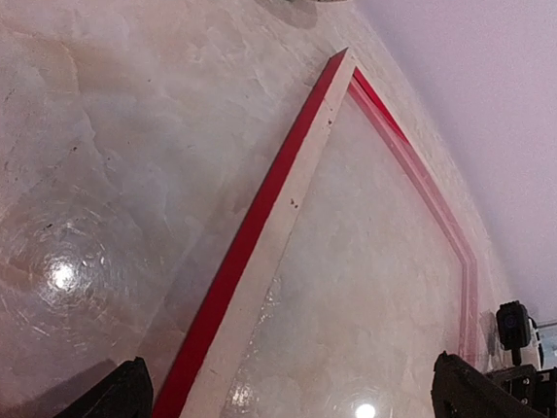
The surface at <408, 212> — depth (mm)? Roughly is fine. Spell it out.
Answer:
three hundred thirteen millimetres
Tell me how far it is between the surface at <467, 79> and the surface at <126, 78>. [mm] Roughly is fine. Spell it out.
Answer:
four hundred ninety-three millimetres
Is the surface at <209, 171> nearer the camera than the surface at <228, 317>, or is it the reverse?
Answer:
the surface at <228, 317>
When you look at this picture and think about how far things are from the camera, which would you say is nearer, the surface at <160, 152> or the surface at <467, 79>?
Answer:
the surface at <160, 152>
